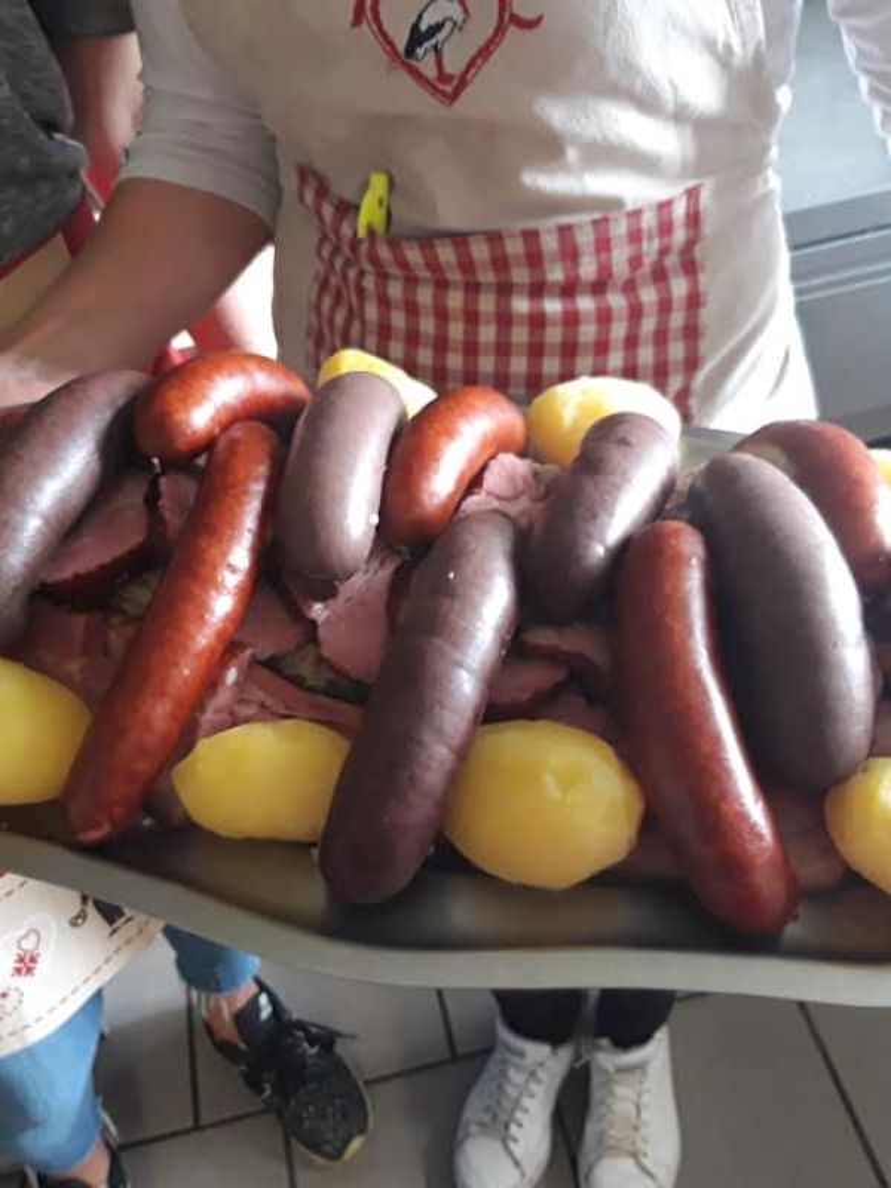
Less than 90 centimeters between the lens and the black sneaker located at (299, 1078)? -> Nope
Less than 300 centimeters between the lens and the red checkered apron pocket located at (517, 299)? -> Yep
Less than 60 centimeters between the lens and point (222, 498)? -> Nope
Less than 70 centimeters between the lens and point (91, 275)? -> Nope
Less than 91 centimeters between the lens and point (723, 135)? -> Nope
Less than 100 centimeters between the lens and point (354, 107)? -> Nope
